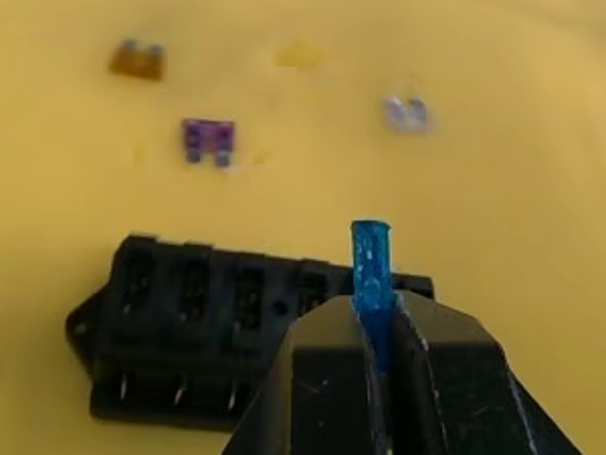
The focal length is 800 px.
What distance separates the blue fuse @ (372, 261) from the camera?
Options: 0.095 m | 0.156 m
0.095 m
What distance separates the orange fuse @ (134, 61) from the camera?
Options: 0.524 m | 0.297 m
0.297 m
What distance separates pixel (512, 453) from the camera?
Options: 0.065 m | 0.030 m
0.065 m
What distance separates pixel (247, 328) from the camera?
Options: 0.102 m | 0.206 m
0.206 m
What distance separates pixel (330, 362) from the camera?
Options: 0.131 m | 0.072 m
0.072 m
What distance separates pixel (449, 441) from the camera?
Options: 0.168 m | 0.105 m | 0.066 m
0.066 m
